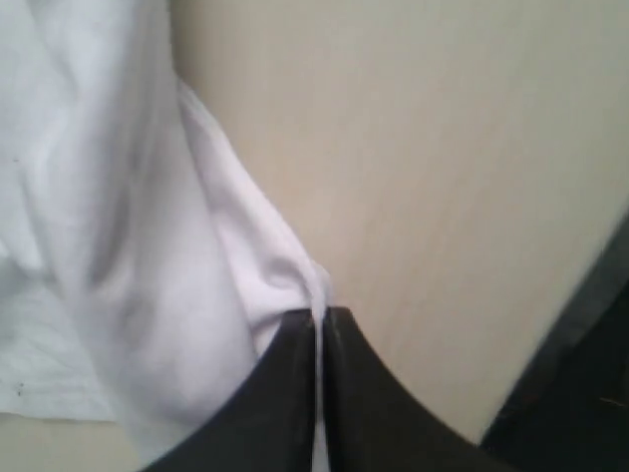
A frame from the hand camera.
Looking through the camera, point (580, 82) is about 104 mm away.
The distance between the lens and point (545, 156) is 114 mm.
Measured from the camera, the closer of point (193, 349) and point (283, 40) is point (283, 40).
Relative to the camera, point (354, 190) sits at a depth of 129 mm.
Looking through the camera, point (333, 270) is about 145 mm away.
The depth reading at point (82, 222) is 122 mm.
